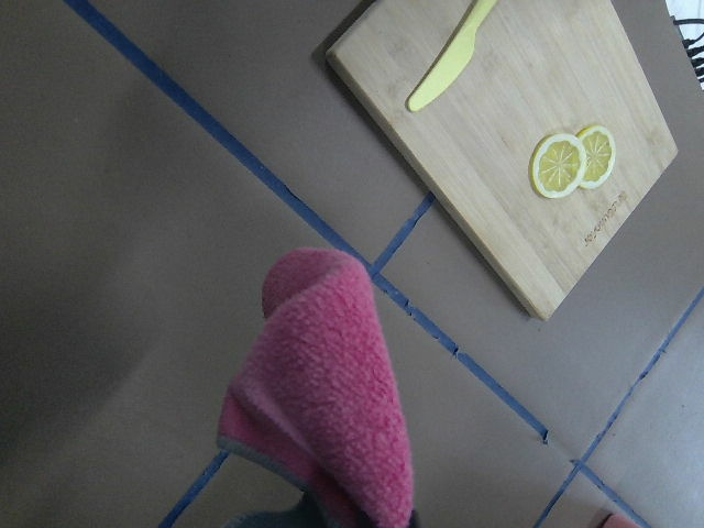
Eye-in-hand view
Q: how far away is the surface at (x=521, y=461) from the camera in this shot
(Unit: centimeters) Answer in a sentence.
A: The surface at (x=521, y=461) is at a depth of 56.6 centimetres.
Q: Is the surface at (x=427, y=400) more in the foreground than the surface at (x=4, y=63)? Return a boolean.
A: False
Q: What's nearer the camera in this picture, the surface at (x=542, y=266) or the surface at (x=167, y=37)? Answer in a sentence.
A: The nearer to the camera, of the surface at (x=542, y=266) and the surface at (x=167, y=37), is the surface at (x=167, y=37).
Q: Distance from the surface at (x=427, y=400) to the surface at (x=167, y=37), in centimeters? Answer in a sentence.
A: The real-world distance between the surface at (x=167, y=37) and the surface at (x=427, y=400) is approximately 36.8 centimetres.
Q: Find the distance between the surface at (x=132, y=503) and the camera. (Unit: centimeters) Answer in a sentence.
A: The surface at (x=132, y=503) appears at a camera distance of 38.2 centimetres.
